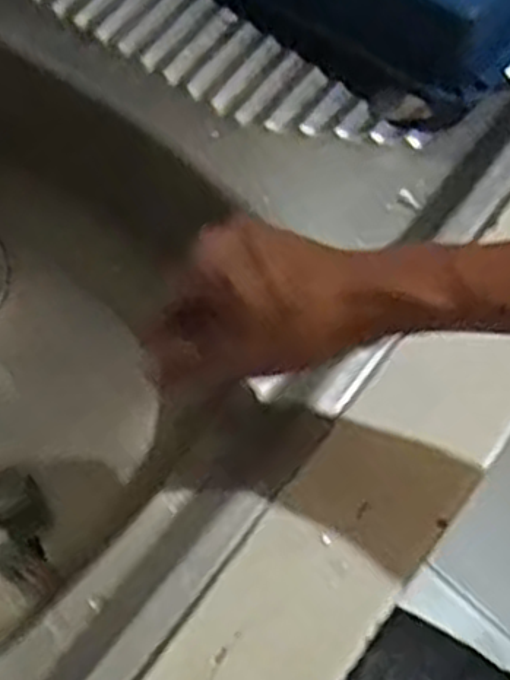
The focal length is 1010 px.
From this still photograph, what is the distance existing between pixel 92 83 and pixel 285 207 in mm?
147

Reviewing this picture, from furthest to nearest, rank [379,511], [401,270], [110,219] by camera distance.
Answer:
[110,219]
[379,511]
[401,270]

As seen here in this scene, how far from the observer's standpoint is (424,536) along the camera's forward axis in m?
0.486

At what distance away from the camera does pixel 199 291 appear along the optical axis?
442 millimetres

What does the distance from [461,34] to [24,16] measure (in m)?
0.268

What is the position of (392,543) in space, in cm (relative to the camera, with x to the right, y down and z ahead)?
(6.6, 9.8, 48.5)

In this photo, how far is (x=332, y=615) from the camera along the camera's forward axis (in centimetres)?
46.4

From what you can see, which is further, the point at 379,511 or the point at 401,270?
the point at 379,511

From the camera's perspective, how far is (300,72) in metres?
0.626

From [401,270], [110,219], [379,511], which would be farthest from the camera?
[110,219]

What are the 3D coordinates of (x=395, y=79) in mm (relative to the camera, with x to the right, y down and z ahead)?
(81, -150, 605)

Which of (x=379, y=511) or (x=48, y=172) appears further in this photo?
(x=48, y=172)

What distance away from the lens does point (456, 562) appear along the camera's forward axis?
1.350m

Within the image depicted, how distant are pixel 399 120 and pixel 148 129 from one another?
0.487ft

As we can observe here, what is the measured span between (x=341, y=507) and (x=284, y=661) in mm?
82

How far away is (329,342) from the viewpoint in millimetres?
408

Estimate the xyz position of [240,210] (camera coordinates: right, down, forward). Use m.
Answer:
(-0.009, -0.074, 0.596)

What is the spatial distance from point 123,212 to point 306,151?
0.433 feet

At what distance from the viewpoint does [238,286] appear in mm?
418

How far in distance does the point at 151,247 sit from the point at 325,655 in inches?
12.23

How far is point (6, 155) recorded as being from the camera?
69.5 cm

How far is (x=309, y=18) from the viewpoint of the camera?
0.621 m
